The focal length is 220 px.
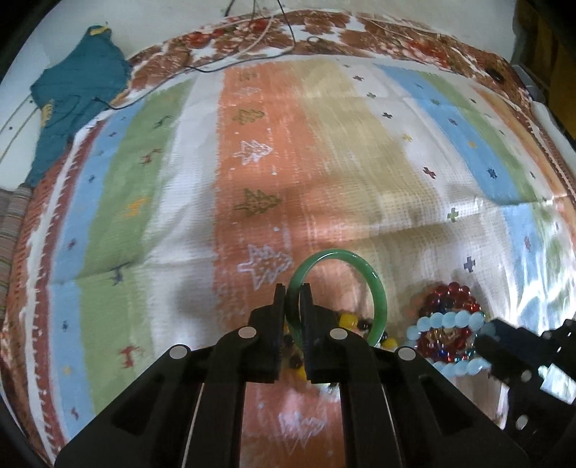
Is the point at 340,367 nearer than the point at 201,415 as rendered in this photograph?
No

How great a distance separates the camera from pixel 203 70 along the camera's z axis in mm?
347

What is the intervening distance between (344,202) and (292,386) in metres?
0.161

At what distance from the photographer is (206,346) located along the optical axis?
14.5cm

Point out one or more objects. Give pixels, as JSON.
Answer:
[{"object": "smooth green bangle", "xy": [378, 288]}]

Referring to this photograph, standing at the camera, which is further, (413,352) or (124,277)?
(124,277)

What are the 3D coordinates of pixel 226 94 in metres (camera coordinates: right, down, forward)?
(-0.104, -0.225, 0.285)

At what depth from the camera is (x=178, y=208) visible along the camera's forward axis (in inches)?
7.86

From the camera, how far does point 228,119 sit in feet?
0.840

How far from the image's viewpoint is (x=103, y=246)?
18.4 cm

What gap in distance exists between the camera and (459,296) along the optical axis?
151mm

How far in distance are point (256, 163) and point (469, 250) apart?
0.239 metres

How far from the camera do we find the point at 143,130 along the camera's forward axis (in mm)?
269

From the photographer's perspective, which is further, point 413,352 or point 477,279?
point 477,279

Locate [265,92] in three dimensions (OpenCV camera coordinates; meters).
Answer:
(-0.040, -0.218, 0.281)

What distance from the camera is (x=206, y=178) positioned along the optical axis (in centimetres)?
21.6

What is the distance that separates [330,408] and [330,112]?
321mm

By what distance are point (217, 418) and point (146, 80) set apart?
672 millimetres
